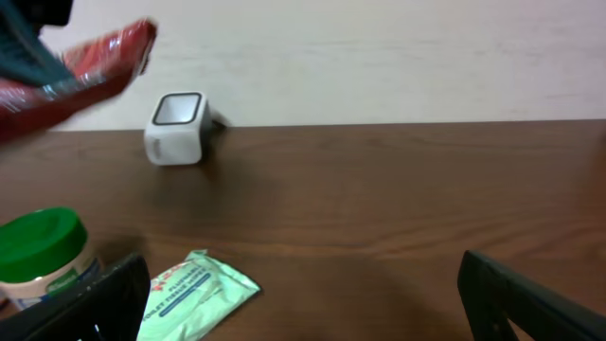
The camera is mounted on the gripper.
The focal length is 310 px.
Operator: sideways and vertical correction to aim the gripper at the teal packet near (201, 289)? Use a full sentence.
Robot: For a straight-on approach to the teal packet near (201, 289), shift the end effector 8.6 centimetres to the left and 13.2 centimetres down.
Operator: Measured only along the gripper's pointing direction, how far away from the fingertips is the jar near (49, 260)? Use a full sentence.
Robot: Depth-wise, along the approach, the jar near (49, 260) lies in front of the fingers by 10.9 centimetres.
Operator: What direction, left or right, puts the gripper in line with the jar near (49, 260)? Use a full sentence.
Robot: The side of the gripper that the jar near (49, 260) is on is the left.
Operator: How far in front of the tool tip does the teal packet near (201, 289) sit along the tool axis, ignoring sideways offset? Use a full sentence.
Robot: For the fingertips to be even with the teal packet near (201, 289), the arm must advance 12.4 centimetres.
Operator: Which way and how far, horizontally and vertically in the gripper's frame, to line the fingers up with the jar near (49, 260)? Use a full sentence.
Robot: To line the gripper up with the jar near (49, 260) in its own frame, it should move 19.2 centimetres to the left and 8.9 centimetres down.
